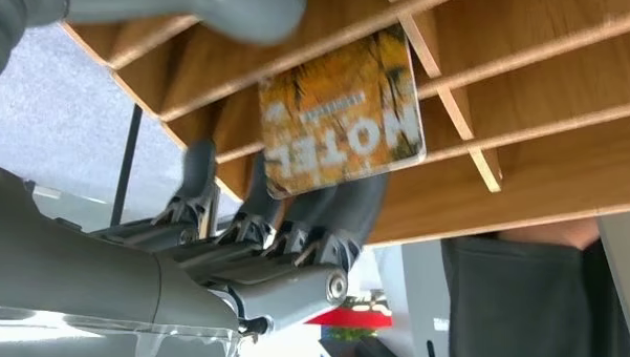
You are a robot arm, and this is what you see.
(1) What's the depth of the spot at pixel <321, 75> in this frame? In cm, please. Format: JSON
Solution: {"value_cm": 13.7}
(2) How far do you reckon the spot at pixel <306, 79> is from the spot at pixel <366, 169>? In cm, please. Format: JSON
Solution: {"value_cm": 3.6}
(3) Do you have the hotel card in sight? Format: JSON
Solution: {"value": true}
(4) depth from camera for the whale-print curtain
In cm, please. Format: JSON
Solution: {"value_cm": null}
